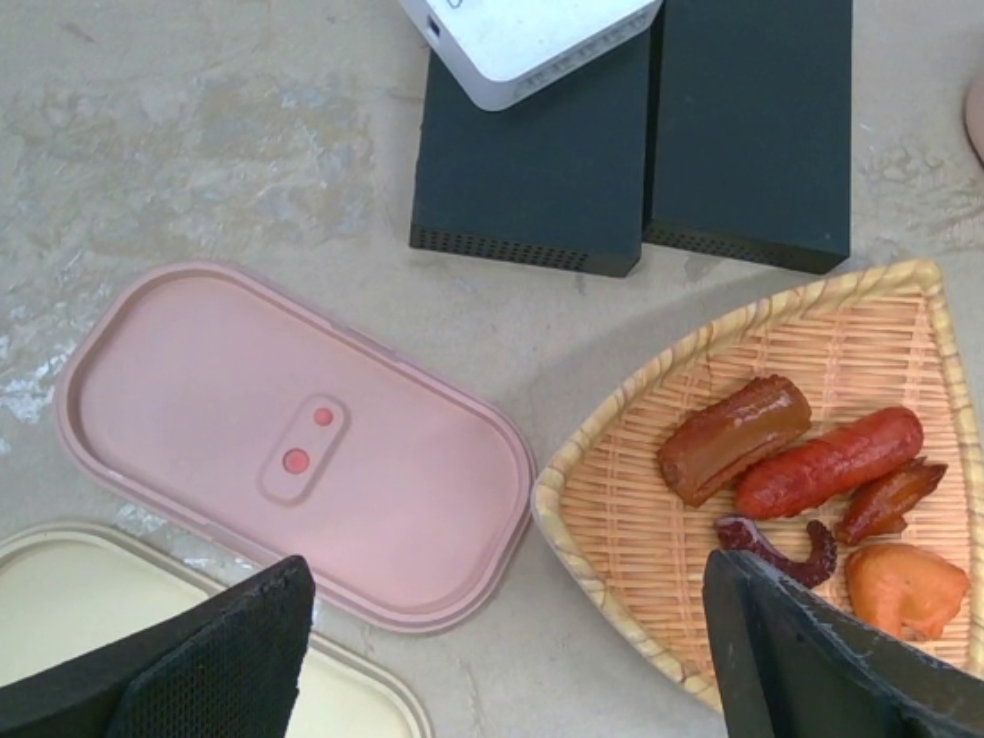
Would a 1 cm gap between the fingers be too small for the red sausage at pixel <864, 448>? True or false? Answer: True.
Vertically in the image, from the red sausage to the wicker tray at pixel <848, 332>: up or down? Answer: up
